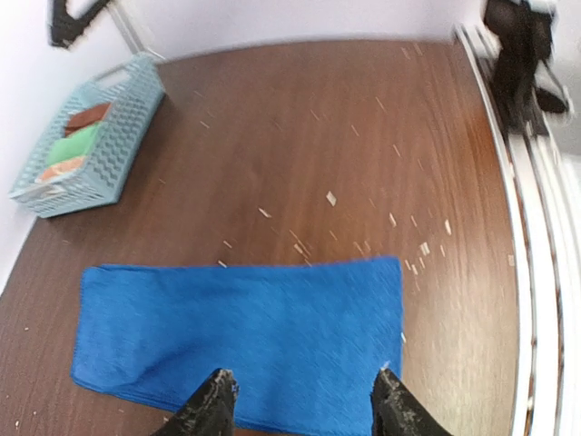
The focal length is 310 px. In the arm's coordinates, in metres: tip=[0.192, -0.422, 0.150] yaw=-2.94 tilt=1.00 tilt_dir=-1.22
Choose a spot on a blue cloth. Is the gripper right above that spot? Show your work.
Blue cloth: at (305, 336)
Going straight down, the gripper lands at: (341, 391)
Error right in the picture ≈ -0.027 m
Error up in the picture ≈ 0.044 m
Picture right, in the arm's axes = (cos(yaw), sin(yaw)) = (cos(-2.94), sin(-2.94)) = (-0.980, -0.200)
Picture up, in the arm's axes = (-sin(yaw), cos(yaw)) = (0.200, -0.980)
Move = error right × picture right + error up × picture up = -0.027 × (-0.980, -0.200) + 0.044 × (0.200, -0.980) = (0.035, -0.038) m
Target = tip + move = (0.192, -0.422) + (0.035, -0.038) = (0.227, -0.460) m
Distance to move = √(0.035² + (-0.038)²) = 0.052 m
Lined up (within 0.02 m)? 0.052 ≥ 0.02, so no
